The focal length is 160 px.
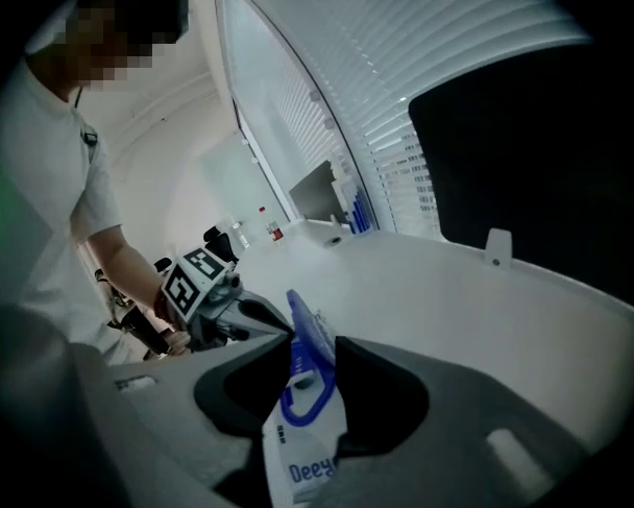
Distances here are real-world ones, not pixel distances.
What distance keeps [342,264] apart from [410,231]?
0.617 ft

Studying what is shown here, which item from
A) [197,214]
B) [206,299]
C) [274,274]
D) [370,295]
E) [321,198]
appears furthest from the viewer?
[197,214]

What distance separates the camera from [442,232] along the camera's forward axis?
24.2cm

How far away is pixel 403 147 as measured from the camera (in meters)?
0.255

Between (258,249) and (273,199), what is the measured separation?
1.584m

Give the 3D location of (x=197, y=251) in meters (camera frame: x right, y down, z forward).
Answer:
(-0.181, -0.004, 0.205)

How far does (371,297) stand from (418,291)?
7.5 centimetres

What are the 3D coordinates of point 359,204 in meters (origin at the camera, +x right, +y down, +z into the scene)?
(0.121, -0.140, 0.434)

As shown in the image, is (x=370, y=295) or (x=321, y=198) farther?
(x=321, y=198)

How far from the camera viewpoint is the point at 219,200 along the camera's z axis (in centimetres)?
221.6

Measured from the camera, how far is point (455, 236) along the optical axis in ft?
0.725

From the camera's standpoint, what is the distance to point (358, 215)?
17.47 inches

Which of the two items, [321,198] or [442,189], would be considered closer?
[442,189]

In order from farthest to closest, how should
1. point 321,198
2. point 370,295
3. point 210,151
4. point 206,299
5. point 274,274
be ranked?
point 210,151, point 321,198, point 274,274, point 370,295, point 206,299

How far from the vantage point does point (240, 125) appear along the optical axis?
179.1 centimetres

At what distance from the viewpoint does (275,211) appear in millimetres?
2422

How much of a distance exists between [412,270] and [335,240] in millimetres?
321

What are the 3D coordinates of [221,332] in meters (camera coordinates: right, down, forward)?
(-0.134, 0.110, 0.187)

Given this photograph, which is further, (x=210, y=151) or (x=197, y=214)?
(x=197, y=214)

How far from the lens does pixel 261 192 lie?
2.289 m

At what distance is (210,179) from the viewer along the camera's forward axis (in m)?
2.085

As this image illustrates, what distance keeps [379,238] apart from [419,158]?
0.227 metres

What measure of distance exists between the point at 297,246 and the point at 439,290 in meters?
0.557
